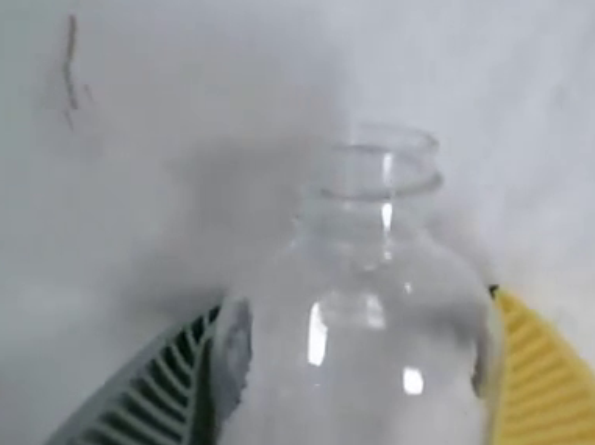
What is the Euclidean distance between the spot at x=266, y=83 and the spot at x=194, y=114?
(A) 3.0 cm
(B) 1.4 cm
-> (B) 1.4 cm
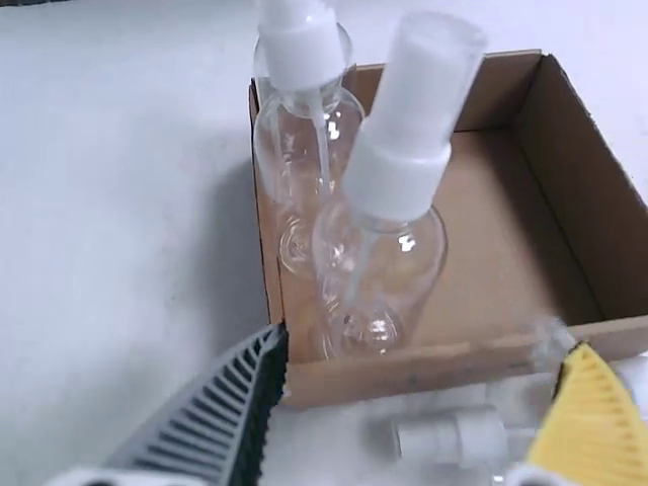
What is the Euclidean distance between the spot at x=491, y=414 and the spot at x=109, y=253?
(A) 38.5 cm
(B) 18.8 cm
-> (B) 18.8 cm
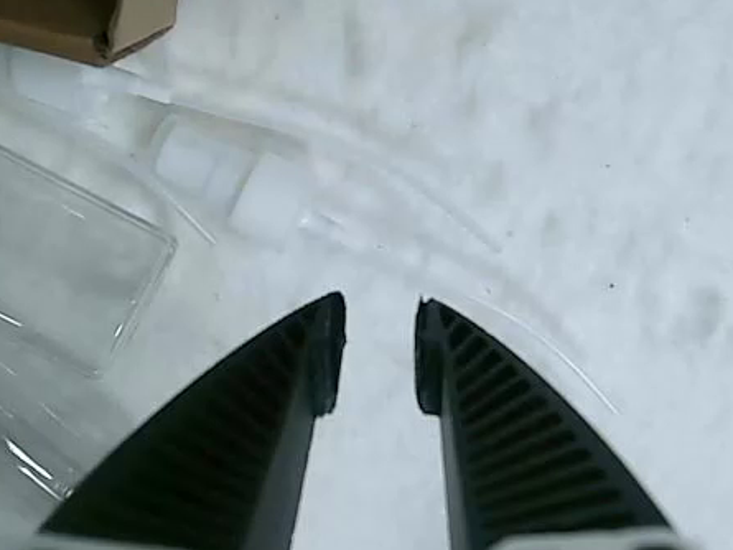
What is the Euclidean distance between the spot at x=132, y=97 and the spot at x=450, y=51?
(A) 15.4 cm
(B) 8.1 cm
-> (B) 8.1 cm
